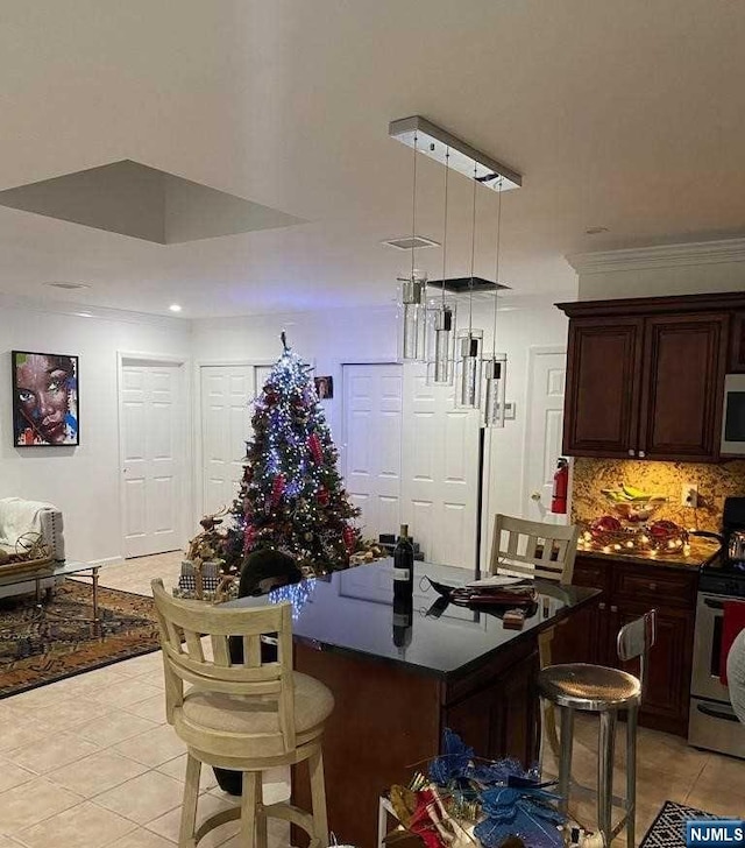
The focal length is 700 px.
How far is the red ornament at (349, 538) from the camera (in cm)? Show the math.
Edges: (350, 525), (350, 555)
Physical size ~ 23.9 cm
Apparent size = 555 - 525 = 30 px
Distance = focal length * physical size / apparent size = 700 * 23.9 / 30 = 557.7 cm
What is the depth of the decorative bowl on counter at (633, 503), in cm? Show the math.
Edges: (600, 491), (660, 509)
Physical size ~ 37.3 cm
Apparent size = sqrt((660 - 600)**2 + (509 - 491)**2) = 63 px
Distance = focal length * physical size / apparent size = 700 * 37.3 / 63 = 414.4 cm
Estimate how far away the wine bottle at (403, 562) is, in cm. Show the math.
Edges: (403, 524), (403, 596)
Physical size ~ 27.6 cm
Apparent size = 596 - 524 = 72 px
Distance = focal length * physical size / apparent size = 700 * 27.6 / 72 = 268.3 cm
